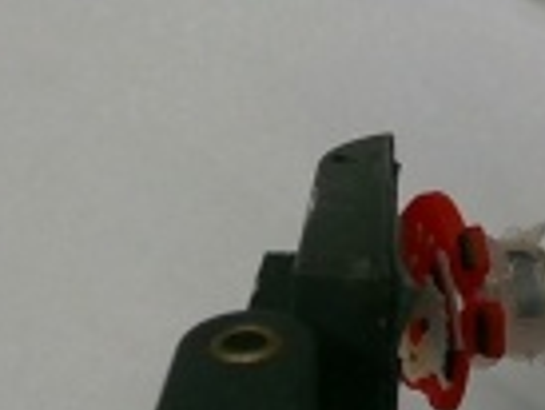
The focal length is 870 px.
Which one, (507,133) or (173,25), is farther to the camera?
(173,25)

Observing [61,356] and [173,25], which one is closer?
[61,356]

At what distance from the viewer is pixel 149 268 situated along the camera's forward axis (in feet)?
0.558

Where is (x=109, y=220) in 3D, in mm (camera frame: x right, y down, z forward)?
(-31, 3, 178)

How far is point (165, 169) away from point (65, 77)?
39 mm

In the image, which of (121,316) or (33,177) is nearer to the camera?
(121,316)

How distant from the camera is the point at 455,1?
0.610 feet

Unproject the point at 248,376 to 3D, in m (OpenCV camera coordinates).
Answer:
(-0.002, 0.013, 0.067)

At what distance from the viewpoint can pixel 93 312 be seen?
0.168 metres

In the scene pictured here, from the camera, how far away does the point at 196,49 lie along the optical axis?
197 millimetres

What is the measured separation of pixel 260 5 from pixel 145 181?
0.050 meters

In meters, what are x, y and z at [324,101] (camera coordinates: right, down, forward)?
(0.011, -0.022, 0.180)

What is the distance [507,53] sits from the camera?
0.175m

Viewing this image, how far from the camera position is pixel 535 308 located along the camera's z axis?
0.087 meters

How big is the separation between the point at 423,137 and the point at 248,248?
0.040 meters

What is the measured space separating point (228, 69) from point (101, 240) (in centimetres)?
4.6

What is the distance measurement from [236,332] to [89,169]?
0.121 meters

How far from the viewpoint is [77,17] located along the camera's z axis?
8.39 inches

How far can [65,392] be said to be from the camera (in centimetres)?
16.1

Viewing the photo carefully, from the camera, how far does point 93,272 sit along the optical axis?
173 mm
